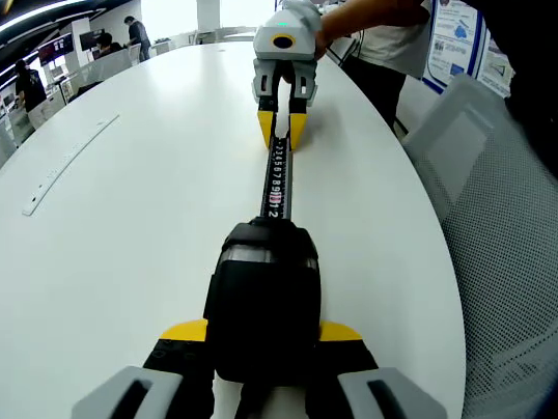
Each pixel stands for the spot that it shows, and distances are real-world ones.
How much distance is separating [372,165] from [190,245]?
0.244 meters

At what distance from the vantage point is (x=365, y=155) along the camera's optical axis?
11.35 inches

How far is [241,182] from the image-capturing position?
0.229 m

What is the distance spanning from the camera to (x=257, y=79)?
250 mm

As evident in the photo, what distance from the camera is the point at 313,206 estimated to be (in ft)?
0.702

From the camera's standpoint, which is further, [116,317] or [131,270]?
[131,270]

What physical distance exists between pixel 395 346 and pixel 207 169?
257 millimetres

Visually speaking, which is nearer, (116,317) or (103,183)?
(116,317)

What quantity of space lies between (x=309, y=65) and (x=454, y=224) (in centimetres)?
29.9

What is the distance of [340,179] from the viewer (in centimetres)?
24.5

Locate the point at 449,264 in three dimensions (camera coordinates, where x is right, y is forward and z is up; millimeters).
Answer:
(188, 179, -58)

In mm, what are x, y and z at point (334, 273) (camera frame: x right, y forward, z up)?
(46, 169, -52)

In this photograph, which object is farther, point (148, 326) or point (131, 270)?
point (131, 270)

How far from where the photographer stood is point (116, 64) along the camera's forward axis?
3.476 ft

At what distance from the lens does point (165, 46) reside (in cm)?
348.3

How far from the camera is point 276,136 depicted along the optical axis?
0.279 metres

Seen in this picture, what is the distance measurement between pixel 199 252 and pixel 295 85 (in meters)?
0.234

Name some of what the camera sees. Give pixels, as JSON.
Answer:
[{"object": "grey mesh chair", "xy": [507, 239]}]
